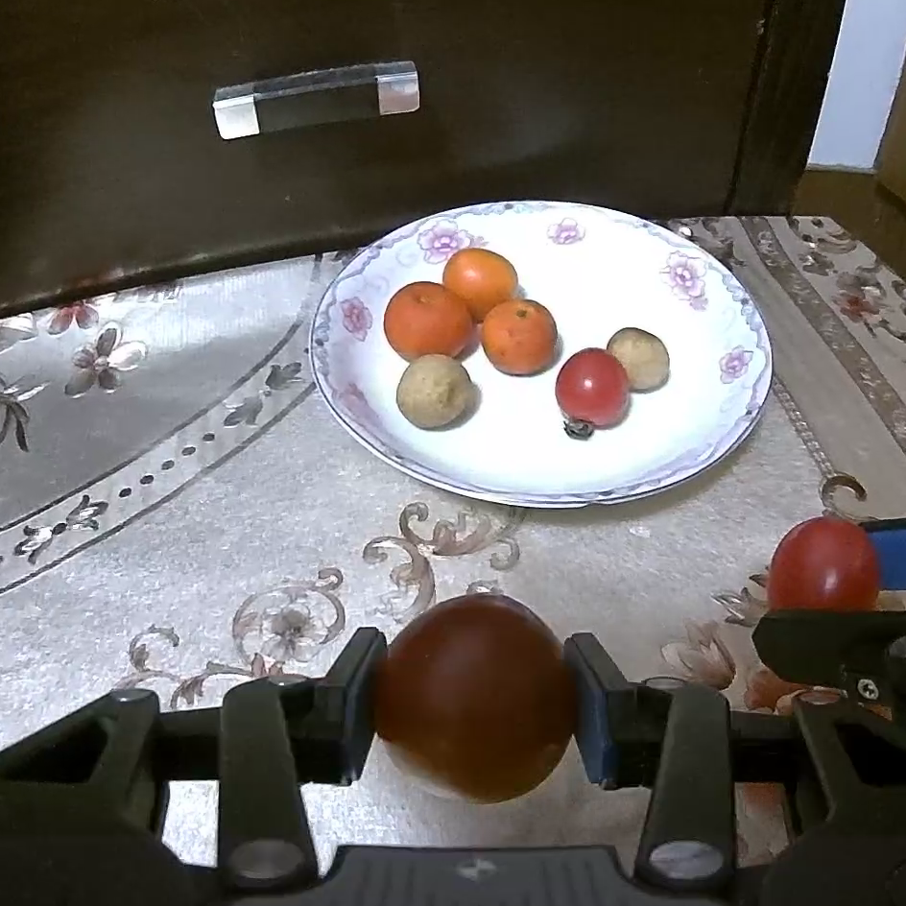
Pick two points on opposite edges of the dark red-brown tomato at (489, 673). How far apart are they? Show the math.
True span: about 3.7 cm
Endpoints: (435, 783), (524, 604)
Span in pixels = sqrt((524 - 435)^2 + (783 - 604)^2) = 200 px
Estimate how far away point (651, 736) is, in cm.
10.0
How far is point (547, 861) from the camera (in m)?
0.060
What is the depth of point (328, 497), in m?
0.258
